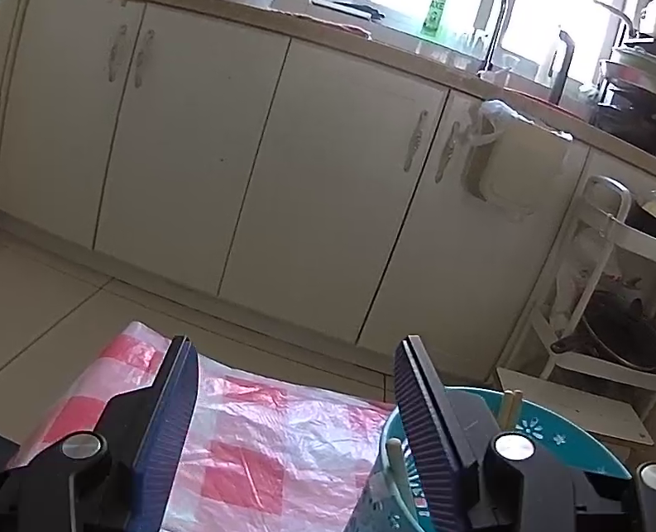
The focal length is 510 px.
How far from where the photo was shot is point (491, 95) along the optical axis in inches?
41.63

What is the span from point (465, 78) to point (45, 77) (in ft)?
3.48

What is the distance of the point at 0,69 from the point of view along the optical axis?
1.09m

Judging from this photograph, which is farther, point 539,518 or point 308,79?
point 308,79

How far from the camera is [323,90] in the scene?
1091mm

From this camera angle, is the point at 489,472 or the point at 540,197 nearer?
the point at 489,472

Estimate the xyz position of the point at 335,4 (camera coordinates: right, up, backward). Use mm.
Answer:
(35, 869, -1543)

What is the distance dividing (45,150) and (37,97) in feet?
0.49

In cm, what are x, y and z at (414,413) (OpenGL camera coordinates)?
(1.9, -3.2, -10.7)

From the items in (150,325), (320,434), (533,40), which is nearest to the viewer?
(320,434)

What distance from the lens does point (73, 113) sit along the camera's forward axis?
1.16m

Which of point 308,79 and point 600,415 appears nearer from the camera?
point 600,415

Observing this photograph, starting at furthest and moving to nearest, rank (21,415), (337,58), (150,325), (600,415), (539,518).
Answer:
(150,325)
(337,58)
(600,415)
(21,415)
(539,518)

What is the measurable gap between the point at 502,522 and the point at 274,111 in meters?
1.13

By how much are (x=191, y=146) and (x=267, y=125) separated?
0.642ft

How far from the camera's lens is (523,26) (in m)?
1.55

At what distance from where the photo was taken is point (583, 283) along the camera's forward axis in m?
1.01

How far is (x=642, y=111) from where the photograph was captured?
134.1 cm

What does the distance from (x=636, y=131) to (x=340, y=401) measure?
1.40 metres

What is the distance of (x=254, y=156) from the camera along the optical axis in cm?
116.0

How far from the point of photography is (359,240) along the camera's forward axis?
1206 millimetres

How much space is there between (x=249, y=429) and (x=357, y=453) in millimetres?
93

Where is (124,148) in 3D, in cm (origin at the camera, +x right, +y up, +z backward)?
(-50.9, 29.1, -118.1)
